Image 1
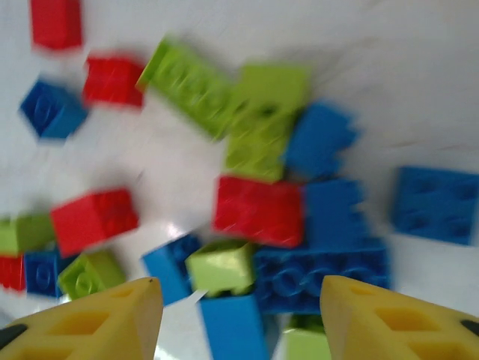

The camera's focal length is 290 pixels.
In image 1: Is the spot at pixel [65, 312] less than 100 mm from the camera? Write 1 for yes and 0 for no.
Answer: 1
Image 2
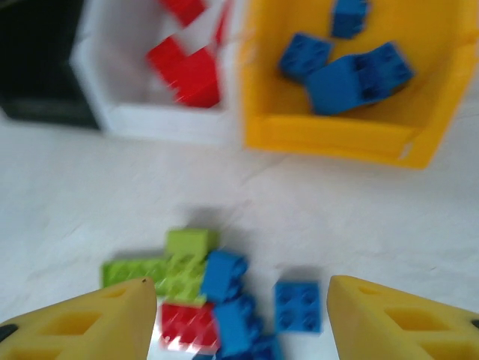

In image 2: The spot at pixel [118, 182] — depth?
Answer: 275 mm
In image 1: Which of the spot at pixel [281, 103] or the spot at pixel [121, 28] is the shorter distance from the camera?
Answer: The spot at pixel [281, 103]
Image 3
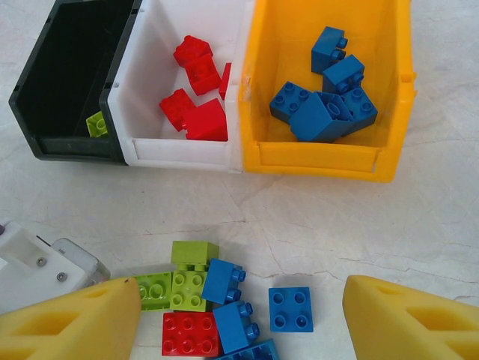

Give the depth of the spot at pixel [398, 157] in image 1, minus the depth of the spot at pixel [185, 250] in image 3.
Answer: -97 mm
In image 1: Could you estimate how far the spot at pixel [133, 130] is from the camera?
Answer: 200 mm
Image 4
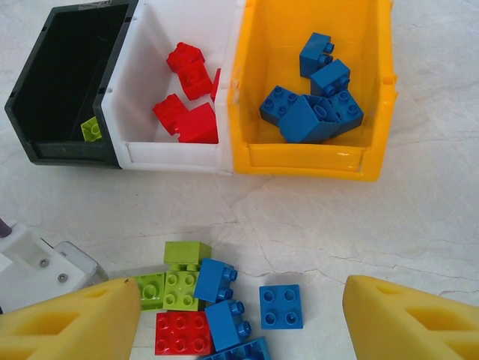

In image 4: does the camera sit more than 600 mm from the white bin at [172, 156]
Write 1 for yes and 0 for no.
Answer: 0
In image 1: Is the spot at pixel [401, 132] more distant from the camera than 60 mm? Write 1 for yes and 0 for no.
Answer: 1
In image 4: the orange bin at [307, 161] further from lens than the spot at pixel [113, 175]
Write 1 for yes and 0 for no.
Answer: 0
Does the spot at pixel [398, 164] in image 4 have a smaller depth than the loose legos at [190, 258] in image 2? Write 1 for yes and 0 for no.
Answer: 0
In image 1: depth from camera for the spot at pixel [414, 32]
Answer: 141 mm
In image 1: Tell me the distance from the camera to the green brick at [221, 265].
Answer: 152 mm
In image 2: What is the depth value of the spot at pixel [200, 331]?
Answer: 214 mm
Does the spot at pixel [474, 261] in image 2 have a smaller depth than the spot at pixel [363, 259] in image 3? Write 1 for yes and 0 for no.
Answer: 1
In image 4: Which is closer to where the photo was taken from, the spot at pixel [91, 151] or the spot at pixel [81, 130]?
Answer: The spot at pixel [91, 151]
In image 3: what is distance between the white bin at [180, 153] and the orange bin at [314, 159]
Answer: 118 mm
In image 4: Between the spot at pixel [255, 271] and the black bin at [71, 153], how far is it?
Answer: 228 mm
